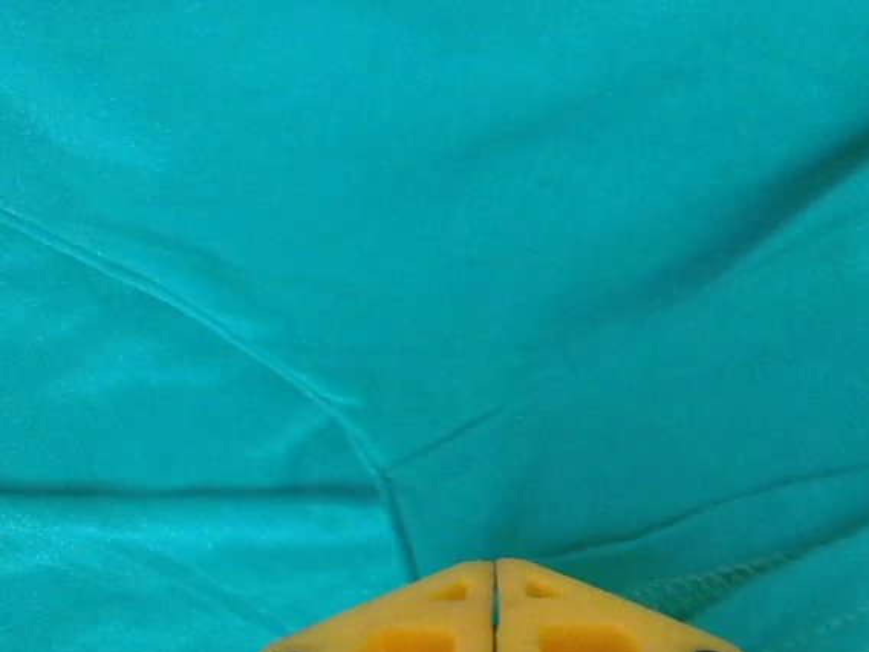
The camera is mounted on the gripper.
Q: From the wrist cam's point of view, where is the teal cloth at (505,231) relative to the gripper's aim, horizontally and vertically? Round it. Reply in plain English.
A: Adjust 0 cm to the right and 4 cm up.
Q: How far forward, along the gripper's axis, is the teal cloth at (505,231) from the tips of the jaws? Round it. Reply in plain English.
A: About 5 cm along the axis.
